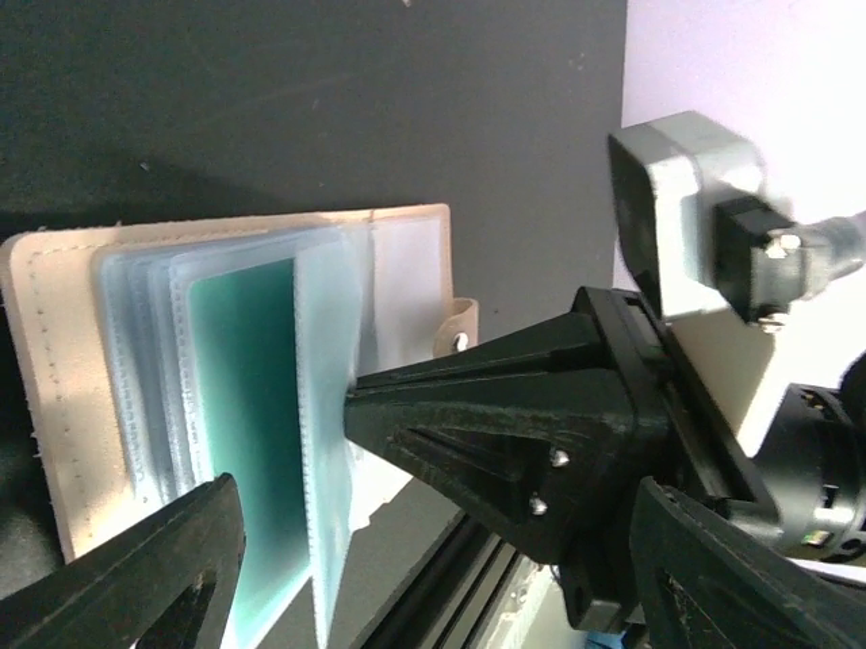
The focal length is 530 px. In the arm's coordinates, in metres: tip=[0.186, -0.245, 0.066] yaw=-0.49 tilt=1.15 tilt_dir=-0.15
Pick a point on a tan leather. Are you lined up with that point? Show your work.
Tan leather: at (46, 273)
Where the gripper would land, going straight down: (229, 461)
Gap right in the image ≈ -0.032 m
Gap up in the image ≈ 0.043 m
Image right, in the arm's axes = (cos(yaw), sin(yaw)) = (cos(-0.49), sin(-0.49)) = (0.882, -0.471)
Image up, in the arm's axes = (-sin(yaw), cos(yaw)) = (0.471, 0.882)
Move = gap right × image right + gap up × image up = -0.032 × (0.882, -0.471) + 0.043 × (0.471, 0.882) = (-0.008, 0.053) m
New position = tip + move = (0.186, -0.245) + (-0.008, 0.053) = (0.178, -0.192) m
Length of the move = √((-0.008)² + 0.053²) = 0.054 m
Lined up (within 0.02 m)? 0.054 ≥ 0.02, so no
